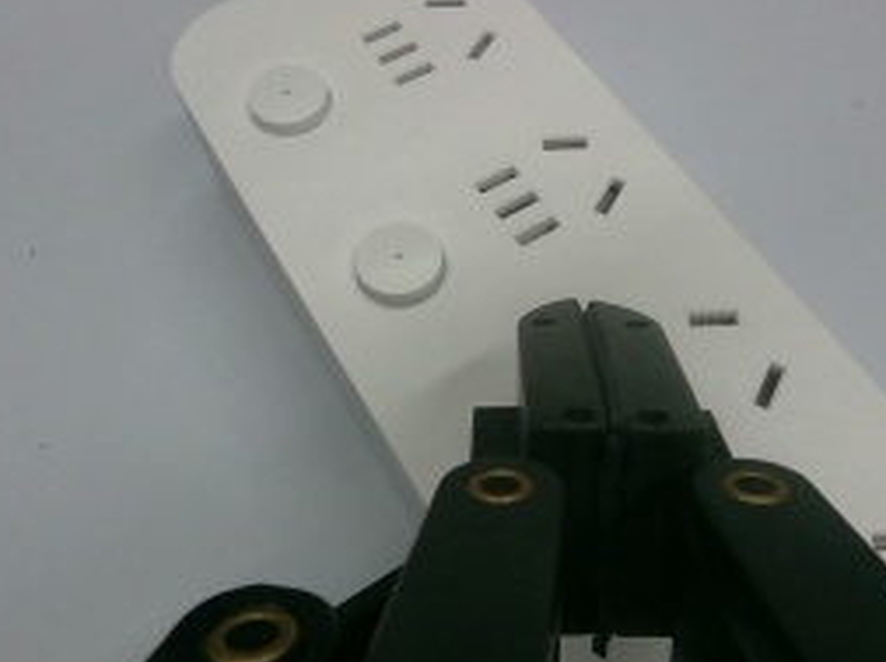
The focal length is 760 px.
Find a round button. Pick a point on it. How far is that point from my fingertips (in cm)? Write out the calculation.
Where the fingertips would meet: at (597, 420), depth ≈ 11.2 cm
Round button: at (288, 92), depth ≈ 13.5 cm
Forward = object depth − fingertip depth = 13.5 − 11.2 = 2.3 cm
Right of the fingertips ≈ -5.3 cm
Down from the fingertips ≈ -5.8 cm
Total distance = √(forward² + right² + down²) = √(2.3² + (-5.3)² + (-5.8)²) = 8.2 cm
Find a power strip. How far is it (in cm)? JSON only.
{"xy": [460, 187], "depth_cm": 12.9}
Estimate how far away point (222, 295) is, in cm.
15.6
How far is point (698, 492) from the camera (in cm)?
7.5
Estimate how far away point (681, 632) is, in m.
0.082
